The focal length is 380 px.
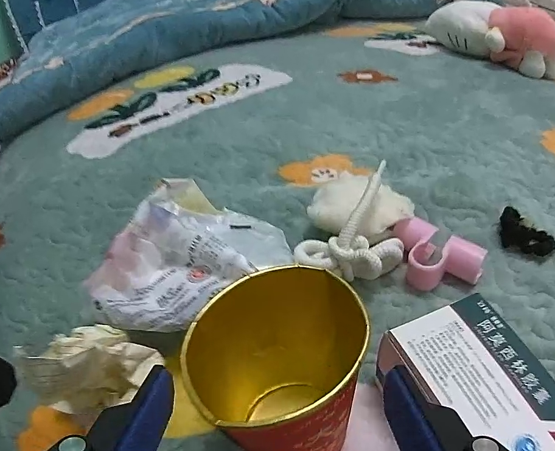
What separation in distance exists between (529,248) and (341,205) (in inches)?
5.69

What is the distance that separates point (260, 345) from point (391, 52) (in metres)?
0.634

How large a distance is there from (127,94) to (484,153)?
0.558 meters

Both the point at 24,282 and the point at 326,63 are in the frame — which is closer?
the point at 24,282

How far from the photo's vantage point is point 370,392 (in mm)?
180

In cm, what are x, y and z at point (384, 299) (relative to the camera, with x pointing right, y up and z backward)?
(6.8, -4.6, -22.9)

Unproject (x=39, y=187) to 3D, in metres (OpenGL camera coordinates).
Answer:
(-0.300, 0.058, -0.408)

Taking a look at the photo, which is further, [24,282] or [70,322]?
[24,282]

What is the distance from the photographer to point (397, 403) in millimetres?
94

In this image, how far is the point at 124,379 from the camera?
17.8 cm

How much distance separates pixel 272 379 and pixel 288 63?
0.557m

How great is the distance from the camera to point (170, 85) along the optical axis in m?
0.588

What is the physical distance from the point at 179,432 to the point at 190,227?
0.118 meters

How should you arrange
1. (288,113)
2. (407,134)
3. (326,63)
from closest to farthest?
(407,134) < (288,113) < (326,63)

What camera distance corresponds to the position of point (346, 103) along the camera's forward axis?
45.3 cm

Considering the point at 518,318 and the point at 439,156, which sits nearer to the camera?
the point at 518,318

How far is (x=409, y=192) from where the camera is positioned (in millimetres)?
296

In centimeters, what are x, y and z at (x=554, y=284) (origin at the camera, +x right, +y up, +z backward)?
(19.3, -3.4, -20.8)

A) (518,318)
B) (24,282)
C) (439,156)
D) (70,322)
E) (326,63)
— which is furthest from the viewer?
(326,63)

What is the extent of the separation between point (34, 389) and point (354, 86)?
49.9 centimetres

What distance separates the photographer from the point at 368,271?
8.90 inches

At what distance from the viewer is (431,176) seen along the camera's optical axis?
0.311 m

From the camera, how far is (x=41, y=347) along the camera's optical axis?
0.232 metres
